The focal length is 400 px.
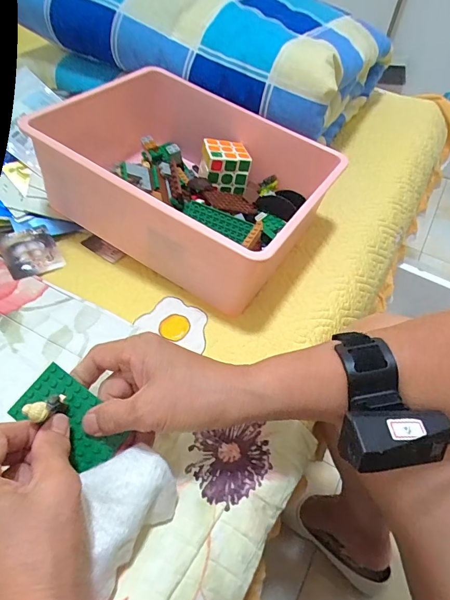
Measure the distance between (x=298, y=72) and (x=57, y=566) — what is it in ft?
1.733

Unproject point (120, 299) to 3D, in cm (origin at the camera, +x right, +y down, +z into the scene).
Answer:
(-11.6, -0.1, 44.5)

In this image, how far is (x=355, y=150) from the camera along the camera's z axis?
68.6 centimetres

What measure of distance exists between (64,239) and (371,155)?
0.522 m

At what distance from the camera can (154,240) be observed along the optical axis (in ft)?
1.410

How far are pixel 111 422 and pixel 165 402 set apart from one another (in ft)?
0.150

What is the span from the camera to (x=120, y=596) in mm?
267

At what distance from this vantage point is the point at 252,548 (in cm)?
30.7

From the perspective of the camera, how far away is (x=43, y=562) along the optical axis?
202 mm

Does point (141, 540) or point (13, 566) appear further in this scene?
point (141, 540)

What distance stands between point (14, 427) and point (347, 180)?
561 millimetres

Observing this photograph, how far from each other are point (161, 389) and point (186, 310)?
0.589 ft

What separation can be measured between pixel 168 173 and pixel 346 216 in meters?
0.266

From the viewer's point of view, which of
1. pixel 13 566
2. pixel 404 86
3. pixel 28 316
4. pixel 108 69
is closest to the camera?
pixel 13 566

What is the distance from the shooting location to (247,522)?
31.2 cm

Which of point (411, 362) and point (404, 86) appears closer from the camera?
point (411, 362)

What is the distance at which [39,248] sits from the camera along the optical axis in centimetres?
47.6

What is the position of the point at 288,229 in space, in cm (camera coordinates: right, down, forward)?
(6.0, -6.7, 37.7)

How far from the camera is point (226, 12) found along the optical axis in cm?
54.9

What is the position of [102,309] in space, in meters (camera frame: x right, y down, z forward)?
(-0.131, 0.010, 0.429)

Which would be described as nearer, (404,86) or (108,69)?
(108,69)

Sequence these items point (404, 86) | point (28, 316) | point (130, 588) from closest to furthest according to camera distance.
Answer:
point (130, 588)
point (28, 316)
point (404, 86)

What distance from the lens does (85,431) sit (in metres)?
0.295
